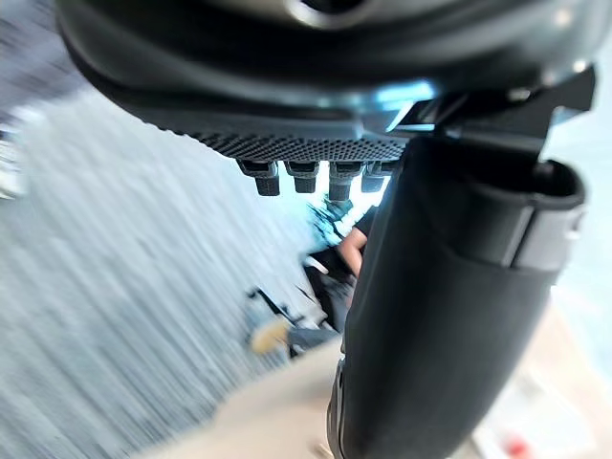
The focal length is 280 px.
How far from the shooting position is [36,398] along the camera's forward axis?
2.202 feet

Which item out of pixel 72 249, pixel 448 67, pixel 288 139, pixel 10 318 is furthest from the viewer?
pixel 72 249

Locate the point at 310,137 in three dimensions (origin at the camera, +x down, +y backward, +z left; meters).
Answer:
(-0.023, -0.062, 0.002)

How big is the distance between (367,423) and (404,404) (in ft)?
0.047

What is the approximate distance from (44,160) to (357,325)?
4.342 feet

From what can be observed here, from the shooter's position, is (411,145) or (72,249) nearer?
(411,145)

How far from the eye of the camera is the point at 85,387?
2.464 ft

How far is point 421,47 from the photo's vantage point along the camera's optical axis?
4.2cm

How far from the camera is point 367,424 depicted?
7.2 cm

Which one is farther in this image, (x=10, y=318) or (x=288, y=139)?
(x=10, y=318)

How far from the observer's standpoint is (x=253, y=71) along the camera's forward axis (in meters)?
0.045

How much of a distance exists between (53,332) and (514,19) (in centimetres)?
104.5

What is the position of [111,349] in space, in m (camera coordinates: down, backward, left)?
(0.315, -0.841, 0.615)

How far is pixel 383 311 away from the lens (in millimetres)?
62

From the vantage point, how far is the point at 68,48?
0.157ft

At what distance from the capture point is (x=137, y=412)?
825 mm

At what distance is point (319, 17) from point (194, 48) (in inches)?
0.77

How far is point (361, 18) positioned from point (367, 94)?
0.034 ft

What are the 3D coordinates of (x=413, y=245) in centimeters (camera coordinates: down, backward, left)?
(0.0, -5.4, -1.8)

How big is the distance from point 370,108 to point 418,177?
0.050 feet

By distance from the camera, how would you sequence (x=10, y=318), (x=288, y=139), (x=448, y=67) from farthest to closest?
(x=10, y=318) → (x=288, y=139) → (x=448, y=67)

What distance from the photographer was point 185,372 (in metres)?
1.015

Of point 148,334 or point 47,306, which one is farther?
point 148,334
